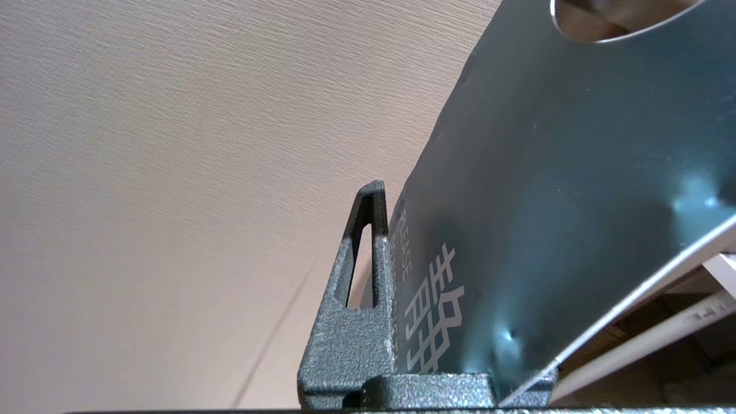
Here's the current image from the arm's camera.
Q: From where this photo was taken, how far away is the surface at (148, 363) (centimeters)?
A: 30.0 cm
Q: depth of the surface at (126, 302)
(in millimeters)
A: 255 mm
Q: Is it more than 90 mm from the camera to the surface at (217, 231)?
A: Yes
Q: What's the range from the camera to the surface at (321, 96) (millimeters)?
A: 180 mm
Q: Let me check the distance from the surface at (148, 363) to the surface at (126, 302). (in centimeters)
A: 7.6 cm
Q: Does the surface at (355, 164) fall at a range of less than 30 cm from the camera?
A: Yes
